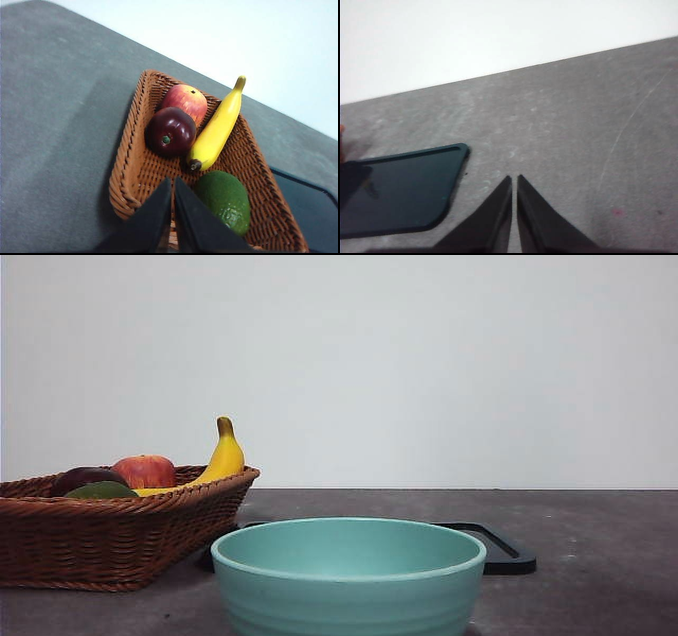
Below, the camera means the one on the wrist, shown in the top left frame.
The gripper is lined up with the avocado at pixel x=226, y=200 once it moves 0.051 m to the right and 0.079 m down.
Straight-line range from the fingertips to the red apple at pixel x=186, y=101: 0.230 m.
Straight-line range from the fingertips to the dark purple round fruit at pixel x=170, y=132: 0.171 m.
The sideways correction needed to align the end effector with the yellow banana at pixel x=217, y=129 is 0.065 m to the right.
